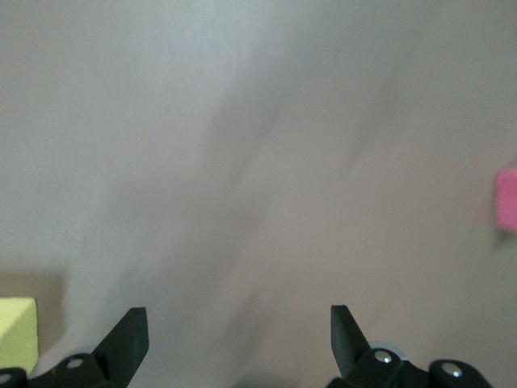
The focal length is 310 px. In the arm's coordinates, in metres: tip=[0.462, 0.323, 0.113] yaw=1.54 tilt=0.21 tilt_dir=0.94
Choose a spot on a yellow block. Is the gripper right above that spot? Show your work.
Yellow block: at (18, 322)
Spot straight below the gripper: (224, 233)
Error right in the image ≈ -0.156 m
Error up in the image ≈ -0.049 m
Image right, in the arm's axes = (cos(yaw), sin(yaw)) = (cos(1.54), sin(1.54)) = (0.031, 1.000)
Image up, in the arm's axes = (-sin(yaw), cos(yaw)) = (-1.000, 0.031)
Move = error right × image right + error up × image up = -0.156 × (0.031, 1.000) + (-0.049) × (-1.000, 0.031) = (0.044, -0.158) m
Goal = tip + move = (0.462, 0.323) + (0.044, -0.158) = (0.506, 0.165) m
Distance to move = √(0.044² + (-0.158)²) = 0.164 m
Lined up (within 0.02 m)? 0.164 ≥ 0.02, so no
